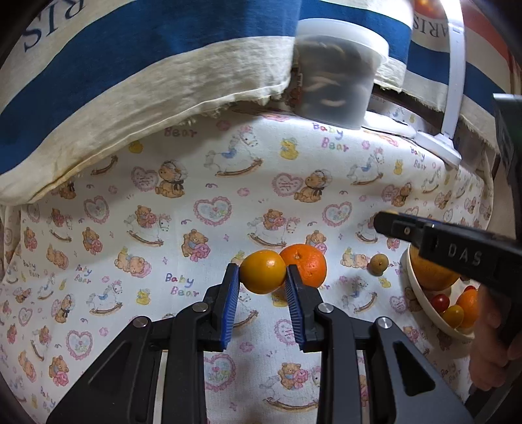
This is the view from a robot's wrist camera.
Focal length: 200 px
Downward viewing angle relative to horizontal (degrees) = 34
